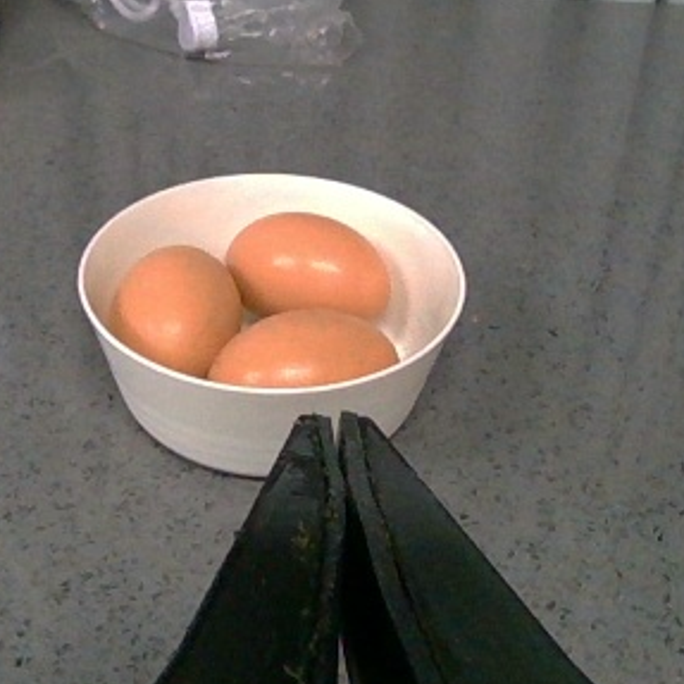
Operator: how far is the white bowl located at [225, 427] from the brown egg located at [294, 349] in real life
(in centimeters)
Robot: 2.9 cm
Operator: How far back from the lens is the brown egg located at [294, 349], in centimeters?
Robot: 26.5 cm
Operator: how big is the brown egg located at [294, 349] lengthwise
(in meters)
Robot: 0.050 m
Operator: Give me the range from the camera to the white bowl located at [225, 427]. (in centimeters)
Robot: 25.9 cm
